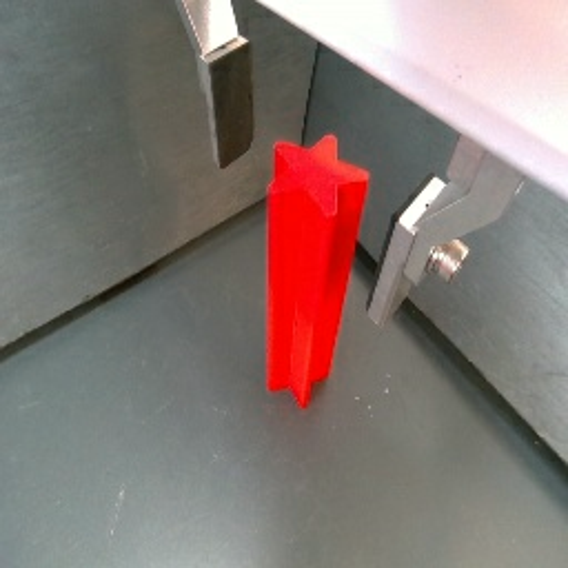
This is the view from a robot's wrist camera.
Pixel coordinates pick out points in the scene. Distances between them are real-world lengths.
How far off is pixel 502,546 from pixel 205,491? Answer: 13.7 centimeters.
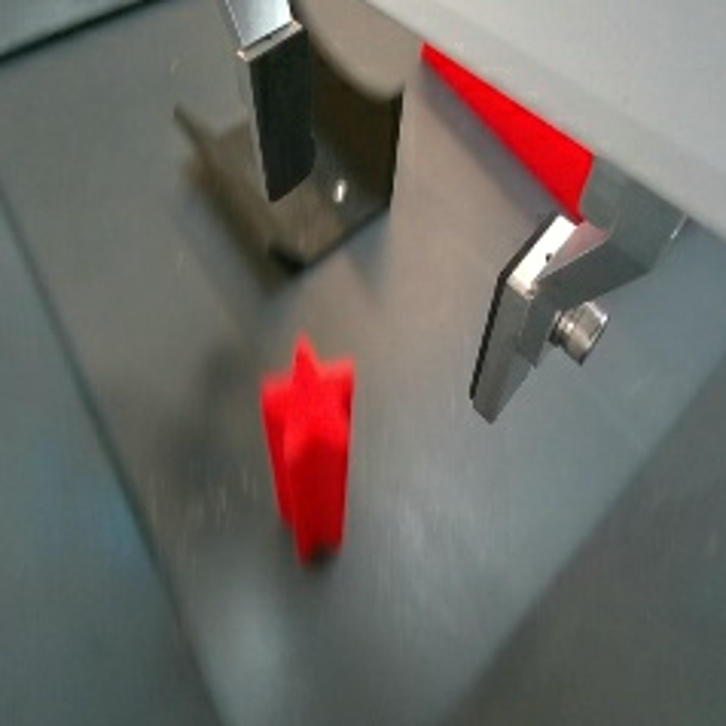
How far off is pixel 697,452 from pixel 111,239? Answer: 37.8 centimeters.
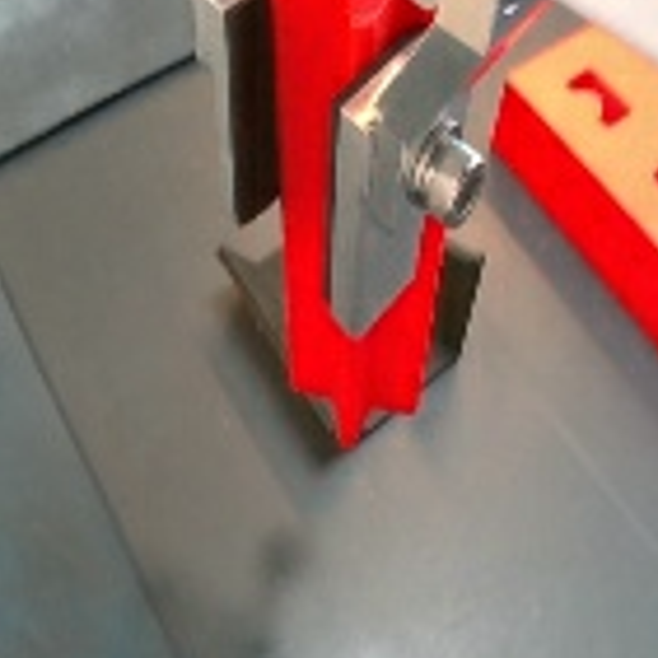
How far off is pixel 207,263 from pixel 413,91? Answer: 40.6 centimeters.
